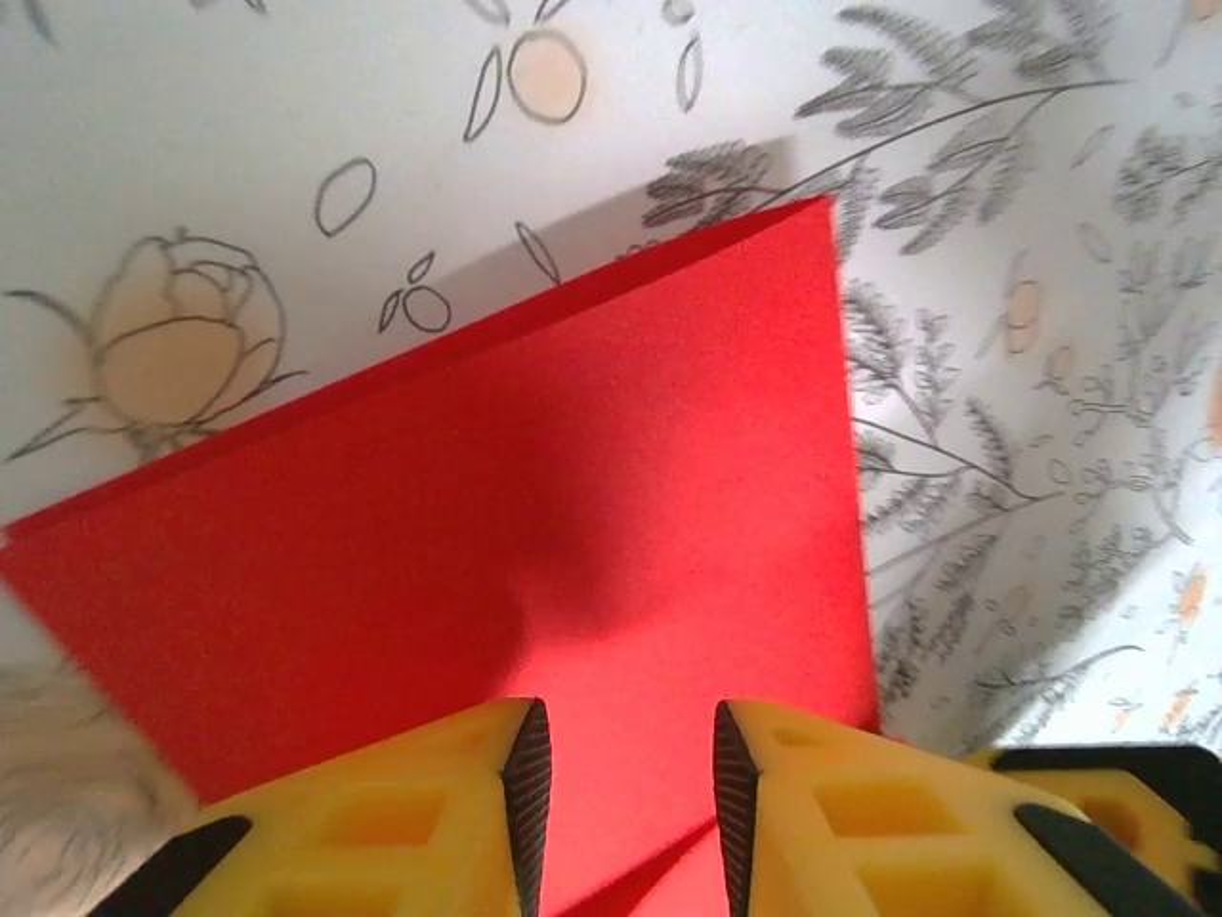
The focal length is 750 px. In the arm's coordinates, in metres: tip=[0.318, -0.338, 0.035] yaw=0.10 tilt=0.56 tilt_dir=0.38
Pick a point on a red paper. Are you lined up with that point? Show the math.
Red paper: pixel (583, 505)
Where the gripper would land: (582, 680)
Gap right in the picture ~ 0.001 m
Gap up in the picture ~ 0.027 m
Picture right, in the arm's axes = (cos(yaw), sin(yaw)) = (cos(0.10), sin(0.10)) = (0.995, 0.100)
Picture up, in the arm's axes = (-sin(yaw), cos(yaw)) = (-0.100, 0.995)
Move = gap right * picture right + gap up * picture up = 0.001 * (0.995, 0.100) + 0.027 * (-0.100, 0.995) = (-0.002, 0.027) m
Goal = tip + move = (0.318, -0.338) + (-0.002, 0.027) = (0.316, -0.311) m
Distance to move = sqrt((-0.002)**2 + 0.027**2) = 0.027 m
Lined up (within 0.02 m)? 0.027 >= 0.02, so no
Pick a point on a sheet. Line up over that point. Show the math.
Sheet: pixel (319, 161)
Where the gripper would land: (582, 680)
Gap right in the picture ~ -0.025 m
Gap up in the picture ~ 0.068 m
Picture right, in the arm's axes = (cos(yaw), sin(yaw)) = (cos(0.10), sin(0.10)) = (0.995, 0.100)
Picture up, in the arm's axes = (-sin(yaw), cos(yaw)) = (-0.100, 0.995)
Move = gap right * picture right + gap up * picture up = -0.025 * (0.995, 0.100) + 0.068 * (-0.100, 0.995) = (-0.032, 0.065) m
Goal = tip + move = (0.318, -0.338) + (-0.032, 0.065) = (0.286, -0.273) m
Distance to move = sqrt((-0.032)**2 + 0.065**2) = 0.072 m
Lined up before moving (within 0.02 m)? 0.072 >= 0.02, so no
